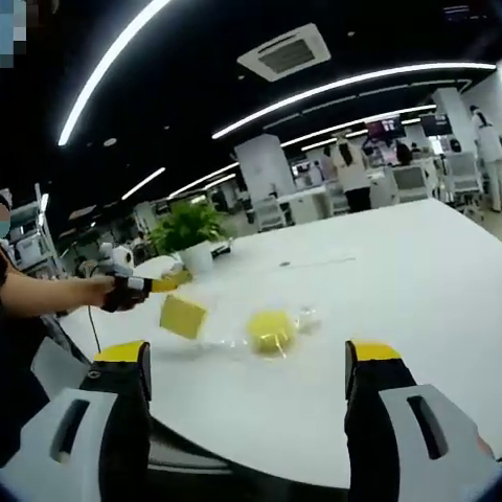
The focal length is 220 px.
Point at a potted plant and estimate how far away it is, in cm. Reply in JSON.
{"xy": [185, 232], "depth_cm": 90.5}
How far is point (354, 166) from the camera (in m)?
2.347
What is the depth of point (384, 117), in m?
2.356
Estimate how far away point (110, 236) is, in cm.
496.4
